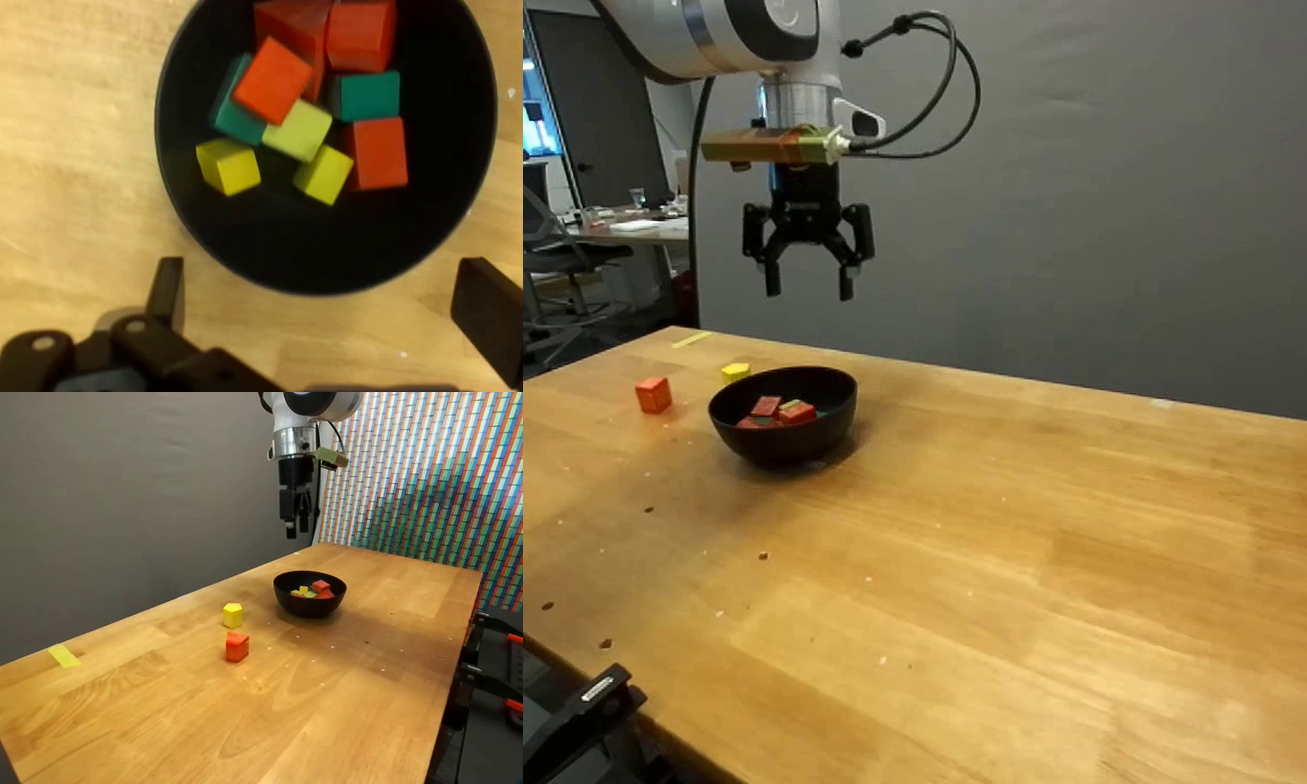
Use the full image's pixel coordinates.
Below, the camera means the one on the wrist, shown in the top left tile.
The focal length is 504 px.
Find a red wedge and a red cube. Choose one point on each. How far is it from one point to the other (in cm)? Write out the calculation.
Red wedge: pixel (297, 22), depth ≈ 25.3 cm
Red cube: pixel (273, 80), depth ≈ 24.9 cm
Offset in the image plane ≈ 3.3 cm
Depth offset = 25.3 - 24.9 = 0.4 cm
Total distance = √(offset in the image plane² + depth offset²) = √(3.3² + 0.4²) = 3.3 cm
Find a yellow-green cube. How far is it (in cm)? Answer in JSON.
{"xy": [298, 130], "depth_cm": 27.4}
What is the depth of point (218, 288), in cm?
33.2
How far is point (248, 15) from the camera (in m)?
0.273
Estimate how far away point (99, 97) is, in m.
0.299
